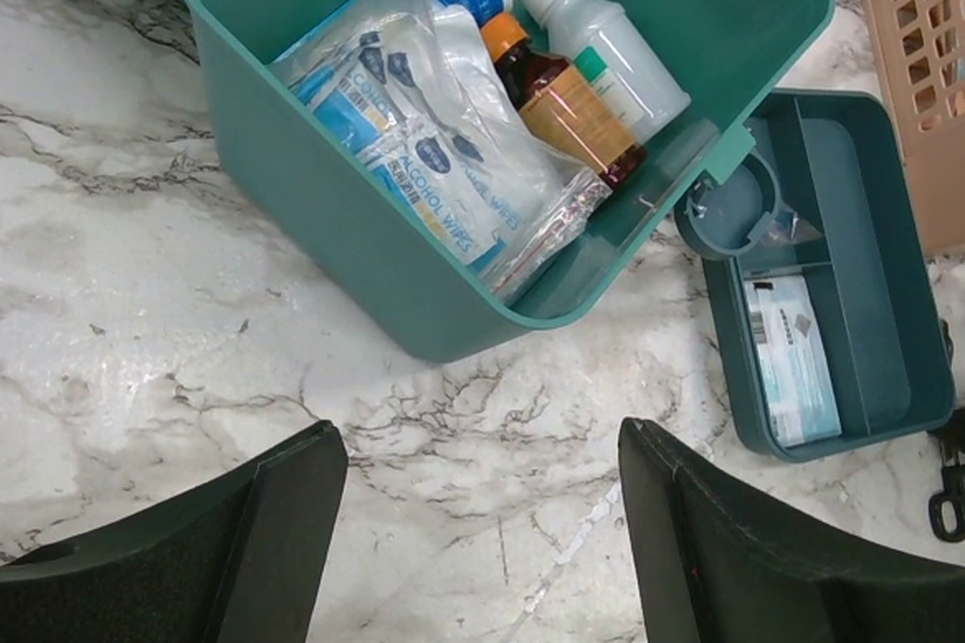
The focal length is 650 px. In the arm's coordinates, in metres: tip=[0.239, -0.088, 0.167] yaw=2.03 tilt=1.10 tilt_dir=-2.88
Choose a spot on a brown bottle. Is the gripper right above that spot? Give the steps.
Brown bottle: at (565, 113)
Where the gripper would land: (371, 454)
Gap right in the image ~ 0.078 m
Gap up in the image ~ 0.158 m
Image right, in the arm's axes = (cos(yaw), sin(yaw)) = (cos(2.03), sin(2.03)) = (-0.443, 0.896)
Image up, in the arm's axes = (-sin(yaw), cos(yaw)) = (-0.896, -0.443)
Move = gap right * image right + gap up * image up = 0.078 * (-0.443, 0.896) + 0.158 * (-0.896, -0.443) = (-0.176, 0.000) m
Target = tip + move = (0.239, -0.088) + (-0.176, 0.000) = (0.063, -0.088) m
Distance to move = sqrt((-0.176)**2 + 0.000**2) = 0.176 m
Lined up (within 0.02 m)? 0.176 >= 0.02, so no
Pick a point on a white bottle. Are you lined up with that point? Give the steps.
White bottle: at (592, 30)
Where the gripper would land: (371, 454)
Gap right in the image ~ 0.094 m
Gap up in the image ~ 0.206 m
Image right, in the arm's axes = (cos(yaw), sin(yaw)) = (cos(2.03), sin(2.03)) = (-0.443, 0.896)
Image up, in the arm's axes = (-sin(yaw), cos(yaw)) = (-0.896, -0.443)
Move = gap right * image right + gap up * image up = 0.094 * (-0.443, 0.896) + 0.206 * (-0.896, -0.443) = (-0.226, -0.007) m
Target = tip + move = (0.239, -0.088) + (-0.226, -0.007) = (0.013, -0.095) m
Distance to move = sqrt((-0.226)**2 + (-0.007)**2) = 0.226 m
Lined up (within 0.02 m)? 0.226 >= 0.02, so no
